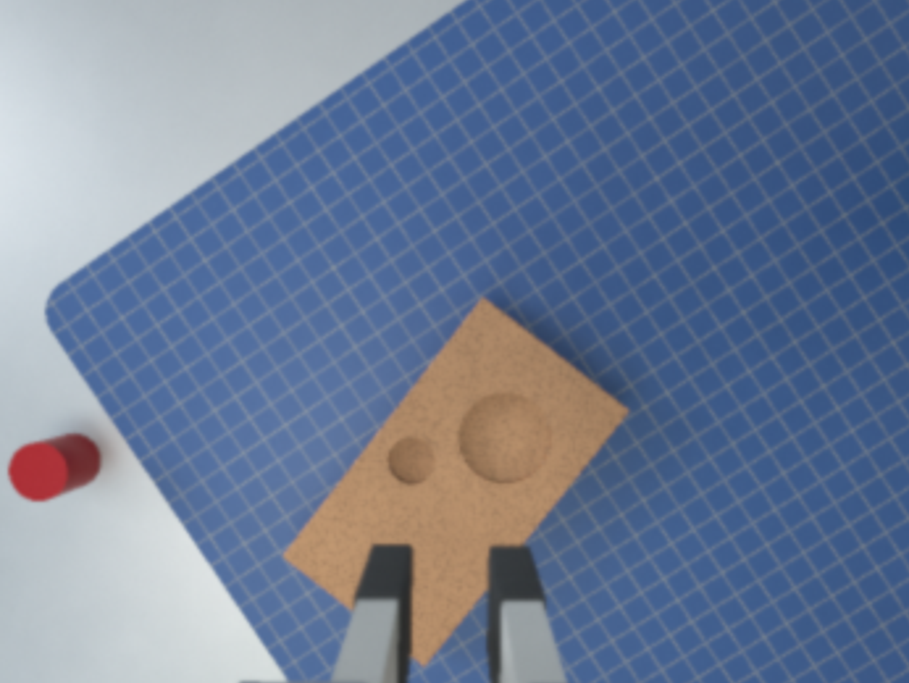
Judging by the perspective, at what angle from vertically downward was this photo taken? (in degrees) 2°.
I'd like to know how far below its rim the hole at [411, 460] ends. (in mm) 6 mm.
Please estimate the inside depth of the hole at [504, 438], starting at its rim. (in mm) 5 mm.
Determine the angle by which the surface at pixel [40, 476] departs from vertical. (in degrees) 90°.
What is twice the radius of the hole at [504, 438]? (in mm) 39 mm.
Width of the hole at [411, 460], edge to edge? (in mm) 20 mm.
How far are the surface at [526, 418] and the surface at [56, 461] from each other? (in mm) 200 mm.
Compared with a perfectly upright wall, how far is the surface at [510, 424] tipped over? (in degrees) 90°.
